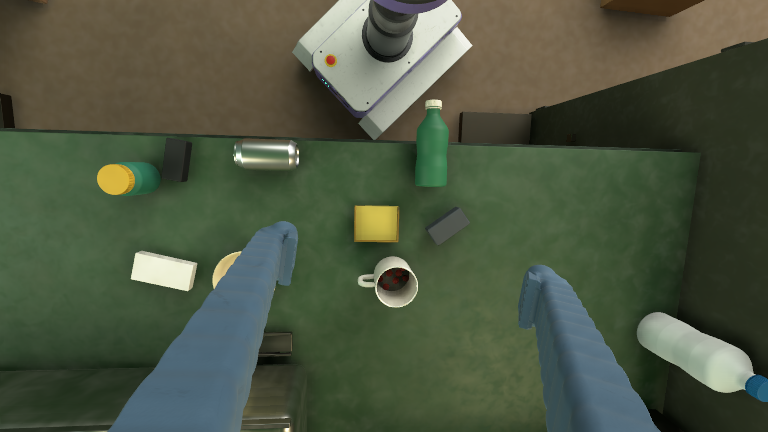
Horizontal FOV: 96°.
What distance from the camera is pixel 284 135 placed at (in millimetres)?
1581

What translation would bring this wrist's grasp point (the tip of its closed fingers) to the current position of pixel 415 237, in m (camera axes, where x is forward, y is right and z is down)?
(0.504, 0.054, 0.004)

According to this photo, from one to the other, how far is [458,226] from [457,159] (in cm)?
15.2

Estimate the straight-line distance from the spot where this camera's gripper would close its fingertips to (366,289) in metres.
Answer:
0.53

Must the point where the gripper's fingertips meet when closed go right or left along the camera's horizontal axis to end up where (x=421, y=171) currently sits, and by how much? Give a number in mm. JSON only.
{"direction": "right", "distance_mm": 59}

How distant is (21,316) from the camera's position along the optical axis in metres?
0.75

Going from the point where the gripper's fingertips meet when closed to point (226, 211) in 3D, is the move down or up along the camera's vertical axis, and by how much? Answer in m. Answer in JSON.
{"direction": "up", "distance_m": 0.056}

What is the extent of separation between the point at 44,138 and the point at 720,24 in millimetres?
2638

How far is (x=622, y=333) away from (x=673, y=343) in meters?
0.11

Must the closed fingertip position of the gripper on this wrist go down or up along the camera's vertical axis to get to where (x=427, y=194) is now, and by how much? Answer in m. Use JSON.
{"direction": "up", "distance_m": 0.095}

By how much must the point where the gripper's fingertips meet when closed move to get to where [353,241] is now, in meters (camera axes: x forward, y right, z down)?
(0.493, -0.089, 0.012)

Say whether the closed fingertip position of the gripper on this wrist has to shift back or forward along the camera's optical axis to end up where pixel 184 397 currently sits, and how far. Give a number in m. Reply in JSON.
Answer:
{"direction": "back", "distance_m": 0.222}

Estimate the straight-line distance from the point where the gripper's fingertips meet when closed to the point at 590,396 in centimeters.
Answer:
19.8

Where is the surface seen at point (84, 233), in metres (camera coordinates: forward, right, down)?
(0.740, -0.640, 0.037)

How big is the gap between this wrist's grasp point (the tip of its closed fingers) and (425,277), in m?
0.54

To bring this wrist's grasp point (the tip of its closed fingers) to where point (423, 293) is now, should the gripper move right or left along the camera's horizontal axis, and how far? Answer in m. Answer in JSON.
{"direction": "right", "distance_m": 0.075}

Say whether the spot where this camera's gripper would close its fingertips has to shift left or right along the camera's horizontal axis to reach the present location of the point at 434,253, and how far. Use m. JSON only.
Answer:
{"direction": "right", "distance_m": 0.099}

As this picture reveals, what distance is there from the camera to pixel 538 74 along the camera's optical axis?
1.64 m

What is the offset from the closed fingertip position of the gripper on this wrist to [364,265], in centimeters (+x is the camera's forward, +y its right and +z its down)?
(50.3, -6.5, 6.9)

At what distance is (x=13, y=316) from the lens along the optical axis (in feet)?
2.47
